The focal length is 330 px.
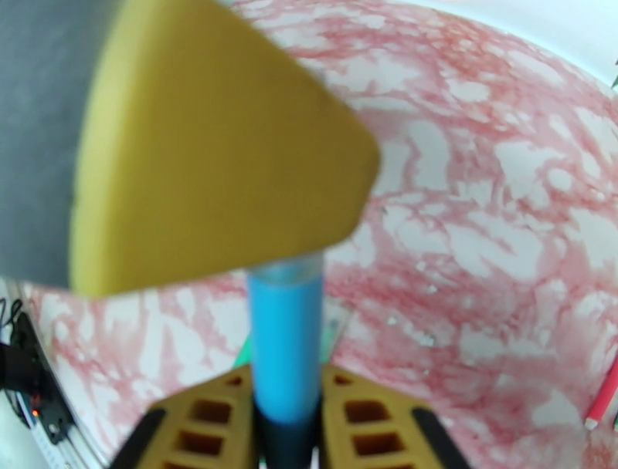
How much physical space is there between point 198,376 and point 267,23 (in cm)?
49.1

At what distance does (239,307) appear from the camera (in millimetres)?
247

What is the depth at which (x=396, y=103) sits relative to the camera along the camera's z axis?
0.966 ft

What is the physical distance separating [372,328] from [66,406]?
34.1 cm

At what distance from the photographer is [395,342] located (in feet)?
0.67

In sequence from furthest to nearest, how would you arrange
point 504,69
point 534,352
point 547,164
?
point 504,69
point 547,164
point 534,352

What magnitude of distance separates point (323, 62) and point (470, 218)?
0.821 ft

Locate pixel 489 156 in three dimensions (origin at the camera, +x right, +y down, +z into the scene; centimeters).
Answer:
(17.7, -5.9, 24.2)

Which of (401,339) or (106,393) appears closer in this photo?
(401,339)

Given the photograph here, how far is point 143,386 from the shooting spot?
23.6 centimetres

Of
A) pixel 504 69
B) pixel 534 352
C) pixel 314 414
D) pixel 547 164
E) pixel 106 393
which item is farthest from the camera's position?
pixel 504 69

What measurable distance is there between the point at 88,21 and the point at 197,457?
0.220ft

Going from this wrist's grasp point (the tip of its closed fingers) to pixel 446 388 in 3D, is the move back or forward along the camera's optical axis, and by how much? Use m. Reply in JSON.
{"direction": "forward", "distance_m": 0.087}

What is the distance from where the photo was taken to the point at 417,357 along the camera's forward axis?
0.19m

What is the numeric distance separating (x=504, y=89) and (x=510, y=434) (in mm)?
329

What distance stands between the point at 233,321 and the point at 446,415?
17.8 cm

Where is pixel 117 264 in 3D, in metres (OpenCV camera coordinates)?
(-0.015, 0.004, 0.025)

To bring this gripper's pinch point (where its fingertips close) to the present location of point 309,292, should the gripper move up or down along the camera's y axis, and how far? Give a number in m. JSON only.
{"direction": "up", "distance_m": 0.037}

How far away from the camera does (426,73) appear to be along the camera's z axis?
303mm

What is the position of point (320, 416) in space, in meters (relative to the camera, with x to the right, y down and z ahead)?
(0.007, 0.046, 0.066)

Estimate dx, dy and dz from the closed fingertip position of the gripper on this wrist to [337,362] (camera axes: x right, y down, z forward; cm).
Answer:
(3.0, 4.9, 11.9)

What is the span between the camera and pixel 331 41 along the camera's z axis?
0.37 meters

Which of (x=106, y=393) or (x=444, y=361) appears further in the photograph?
(x=106, y=393)

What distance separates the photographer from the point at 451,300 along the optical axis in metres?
0.20

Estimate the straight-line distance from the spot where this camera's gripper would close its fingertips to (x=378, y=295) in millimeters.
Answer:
145

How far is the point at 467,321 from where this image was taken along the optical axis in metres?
0.19

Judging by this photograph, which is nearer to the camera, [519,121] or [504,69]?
[519,121]
